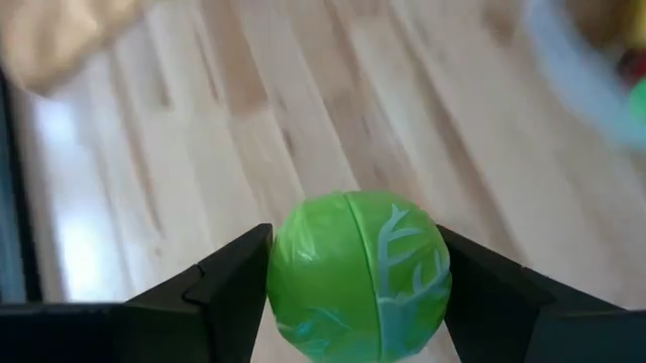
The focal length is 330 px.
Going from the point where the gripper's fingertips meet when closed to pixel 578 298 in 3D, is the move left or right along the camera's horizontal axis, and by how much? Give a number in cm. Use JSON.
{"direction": "right", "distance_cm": 3.8}

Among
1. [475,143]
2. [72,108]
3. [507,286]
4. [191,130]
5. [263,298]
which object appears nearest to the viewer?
[507,286]

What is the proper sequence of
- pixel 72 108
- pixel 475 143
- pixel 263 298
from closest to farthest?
1. pixel 263 298
2. pixel 475 143
3. pixel 72 108

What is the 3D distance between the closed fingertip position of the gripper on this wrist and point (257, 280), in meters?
0.036

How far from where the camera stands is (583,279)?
0.687 ft

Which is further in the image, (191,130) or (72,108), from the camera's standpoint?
(72,108)

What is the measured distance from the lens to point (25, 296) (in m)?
0.297

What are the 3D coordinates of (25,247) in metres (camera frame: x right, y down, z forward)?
(-0.288, 0.061, 0.311)

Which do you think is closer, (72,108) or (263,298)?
(263,298)

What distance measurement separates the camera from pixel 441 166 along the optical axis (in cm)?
24.2

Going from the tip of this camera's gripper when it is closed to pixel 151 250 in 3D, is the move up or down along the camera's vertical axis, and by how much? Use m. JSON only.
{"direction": "down", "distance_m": 0.039}

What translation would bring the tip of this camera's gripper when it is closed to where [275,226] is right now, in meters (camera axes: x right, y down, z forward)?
(-0.051, 0.015, 0.154)

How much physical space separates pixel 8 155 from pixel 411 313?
1.424 feet

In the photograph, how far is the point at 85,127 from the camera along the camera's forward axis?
0.329 metres

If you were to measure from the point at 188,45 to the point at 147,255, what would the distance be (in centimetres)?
20.2

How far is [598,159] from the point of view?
219mm

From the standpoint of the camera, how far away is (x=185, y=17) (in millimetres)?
324

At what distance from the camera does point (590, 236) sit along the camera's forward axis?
0.212 m

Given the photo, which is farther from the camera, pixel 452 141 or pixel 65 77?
pixel 65 77

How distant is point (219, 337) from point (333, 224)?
34mm

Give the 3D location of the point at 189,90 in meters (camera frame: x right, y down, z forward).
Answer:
(-0.128, -0.089, 0.306)

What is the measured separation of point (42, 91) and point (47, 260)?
7.26 inches

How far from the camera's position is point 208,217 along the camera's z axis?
0.914 feet

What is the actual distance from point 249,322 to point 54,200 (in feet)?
1.134

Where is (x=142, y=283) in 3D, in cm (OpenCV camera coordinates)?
(-15.9, 8.6, 28.2)

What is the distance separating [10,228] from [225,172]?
22.5cm

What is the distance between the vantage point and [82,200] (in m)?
0.313
